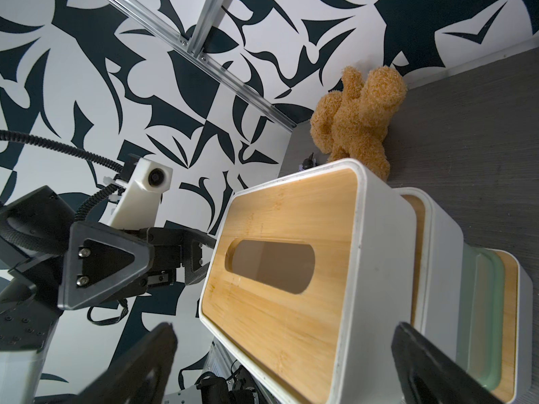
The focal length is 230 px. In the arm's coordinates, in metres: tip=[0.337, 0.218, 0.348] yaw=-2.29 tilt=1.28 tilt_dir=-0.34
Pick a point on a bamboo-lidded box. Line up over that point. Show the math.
Bamboo-lidded box: at (306, 300)
Going straight down, the gripper lands at: (327, 339)
Error right in the image ~ -0.012 m
Error up in the image ~ 0.019 m
Image right, in the arm's axes = (cos(yaw), sin(yaw)) = (cos(-2.29), sin(-2.29)) = (-0.659, -0.752)
Image up, in the arm's axes = (-sin(yaw), cos(yaw)) = (0.752, -0.659)
Move = error right * image right + error up * image up = -0.012 * (-0.659, -0.752) + 0.019 * (0.752, -0.659) = (0.022, -0.003) m
New position = tip + move = (0.337, 0.218) + (0.022, -0.003) = (0.359, 0.215) m
Distance to move = sqrt(0.022**2 + (-0.003)**2) = 0.022 m
Lined up before the move (within 0.02 m)? 0.022 >= 0.02, so no
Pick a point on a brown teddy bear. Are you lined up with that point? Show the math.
Brown teddy bear: at (360, 132)
Going straight down, the gripper lands at: (327, 339)
Error right in the image ~ -0.054 m (measured parallel to the ground, though from here the point appears right of the landing spot)
Error up in the image ~ 0.376 m
Image right, in the arm's axes = (cos(yaw), sin(yaw)) = (cos(-2.29), sin(-2.29)) = (-0.659, -0.752)
Image up, in the arm's axes = (-sin(yaw), cos(yaw)) = (0.752, -0.659)
Move = error right * image right + error up * image up = -0.054 * (-0.659, -0.752) + 0.376 * (0.752, -0.659) = (0.318, -0.207) m
New position = tip + move = (0.337, 0.218) + (0.318, -0.207) = (0.655, 0.011) m
Distance to move = sqrt(0.318**2 + (-0.207)**2) = 0.379 m
Lined up (within 0.02 m)? 0.379 >= 0.02, so no
